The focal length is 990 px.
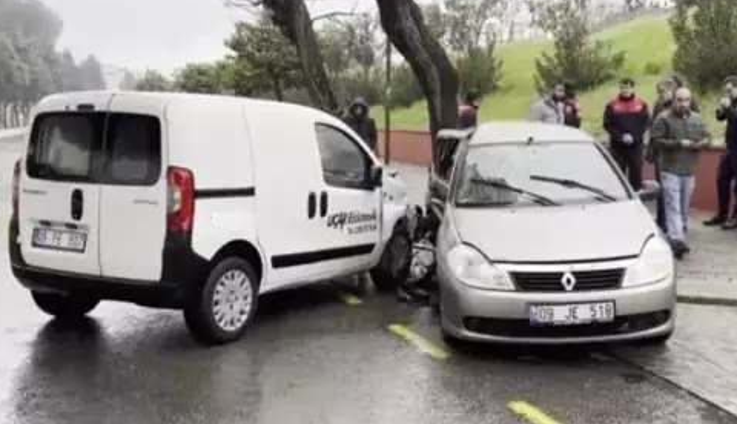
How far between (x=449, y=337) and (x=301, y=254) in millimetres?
1539

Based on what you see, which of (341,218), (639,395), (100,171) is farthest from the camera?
(341,218)

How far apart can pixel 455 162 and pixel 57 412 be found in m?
3.94

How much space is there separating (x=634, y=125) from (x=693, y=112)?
179 cm

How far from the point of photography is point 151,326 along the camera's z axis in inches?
305

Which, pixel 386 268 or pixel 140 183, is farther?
pixel 386 268

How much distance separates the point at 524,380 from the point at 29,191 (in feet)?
12.5

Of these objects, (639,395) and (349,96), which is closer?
(639,395)

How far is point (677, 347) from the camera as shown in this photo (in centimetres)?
695

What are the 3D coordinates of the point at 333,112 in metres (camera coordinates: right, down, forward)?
(-0.65, -1.86, 18.67)

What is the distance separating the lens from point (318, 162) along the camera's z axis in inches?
315

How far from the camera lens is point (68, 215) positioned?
709 cm

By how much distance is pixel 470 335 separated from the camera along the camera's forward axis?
6.53 metres

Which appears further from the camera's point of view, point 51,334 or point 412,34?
point 412,34

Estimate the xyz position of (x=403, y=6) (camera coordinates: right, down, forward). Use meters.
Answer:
(0.47, -2.76, 13.34)

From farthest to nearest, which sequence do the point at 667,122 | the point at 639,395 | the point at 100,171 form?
the point at 667,122 → the point at 100,171 → the point at 639,395

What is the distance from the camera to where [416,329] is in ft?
25.1

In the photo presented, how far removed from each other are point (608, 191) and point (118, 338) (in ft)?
12.7

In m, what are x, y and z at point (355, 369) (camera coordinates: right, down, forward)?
(-0.09, 1.04, 6.52)

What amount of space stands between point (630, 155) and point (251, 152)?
6.29 m

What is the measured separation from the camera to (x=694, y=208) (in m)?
14.2

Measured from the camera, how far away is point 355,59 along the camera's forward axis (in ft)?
124

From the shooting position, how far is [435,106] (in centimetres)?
1411
